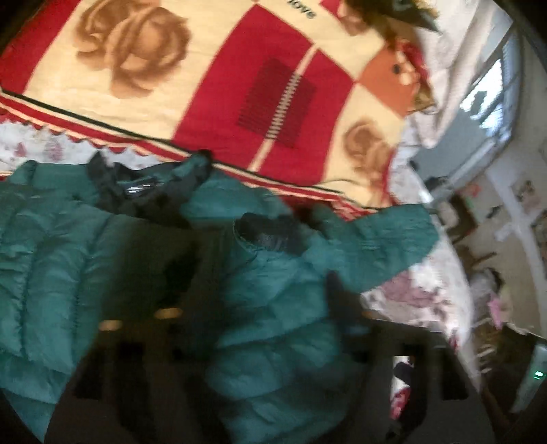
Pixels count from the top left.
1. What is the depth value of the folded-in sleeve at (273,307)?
174mm
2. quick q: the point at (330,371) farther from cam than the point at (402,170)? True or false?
false
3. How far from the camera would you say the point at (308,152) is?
354mm
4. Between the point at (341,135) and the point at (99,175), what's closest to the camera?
the point at (99,175)
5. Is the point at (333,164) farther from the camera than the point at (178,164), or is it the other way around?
the point at (333,164)
